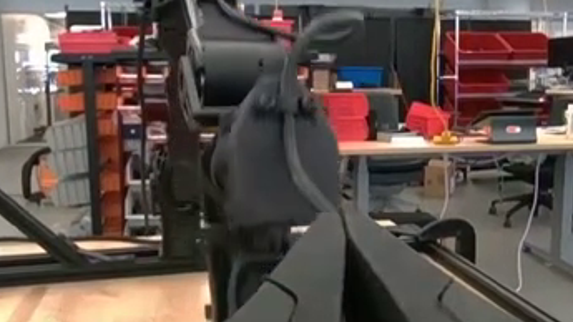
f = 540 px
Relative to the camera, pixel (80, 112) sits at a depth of 2.937 m.
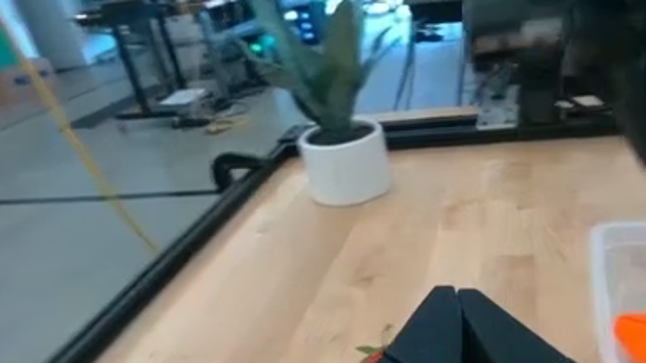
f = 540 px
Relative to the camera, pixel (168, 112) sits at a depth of 4.983 m.
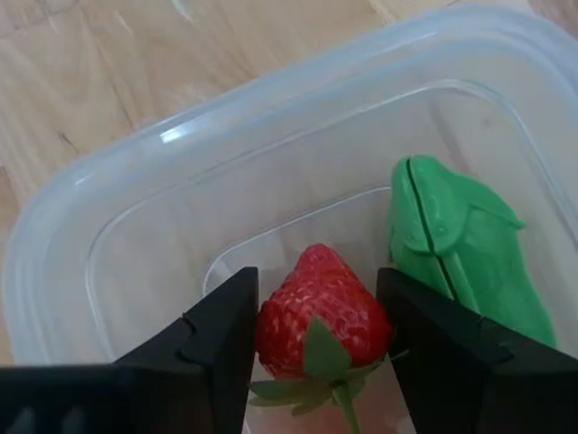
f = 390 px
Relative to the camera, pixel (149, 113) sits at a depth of 0.137 m.
